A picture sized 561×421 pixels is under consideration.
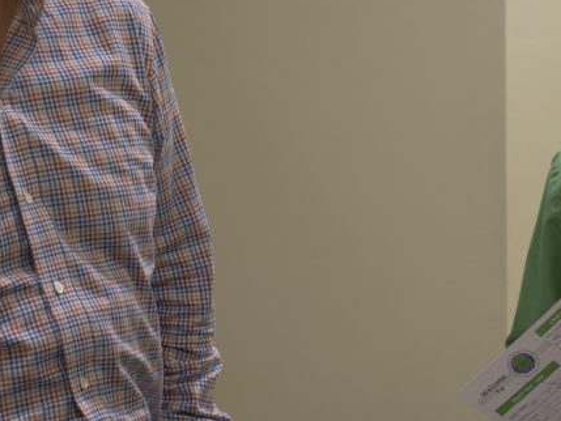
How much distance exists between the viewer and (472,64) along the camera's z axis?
271 centimetres

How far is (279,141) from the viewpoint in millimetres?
2989

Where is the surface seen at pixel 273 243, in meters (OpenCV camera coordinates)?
(-0.01, 0.06, 3.02)

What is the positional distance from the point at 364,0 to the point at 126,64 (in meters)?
1.12

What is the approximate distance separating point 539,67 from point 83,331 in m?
1.26

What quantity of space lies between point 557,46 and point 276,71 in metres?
0.53

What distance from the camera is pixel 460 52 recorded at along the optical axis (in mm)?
2720

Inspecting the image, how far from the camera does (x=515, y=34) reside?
8.76ft

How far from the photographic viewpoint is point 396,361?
2865 millimetres

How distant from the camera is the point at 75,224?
5.54 feet

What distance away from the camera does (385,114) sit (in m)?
2.83

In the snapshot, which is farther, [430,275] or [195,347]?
[430,275]

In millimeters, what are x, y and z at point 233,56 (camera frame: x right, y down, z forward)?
(-86, -279, 3033)

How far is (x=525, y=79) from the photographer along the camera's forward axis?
8.82 feet

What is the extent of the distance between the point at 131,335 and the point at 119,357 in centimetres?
4

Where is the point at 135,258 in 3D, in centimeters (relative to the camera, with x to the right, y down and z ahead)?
(-15, 5, 175)

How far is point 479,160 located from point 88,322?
1.19m

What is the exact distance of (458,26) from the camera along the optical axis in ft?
8.92

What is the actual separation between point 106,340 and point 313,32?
1.33 m

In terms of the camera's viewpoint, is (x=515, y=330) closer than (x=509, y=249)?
Yes
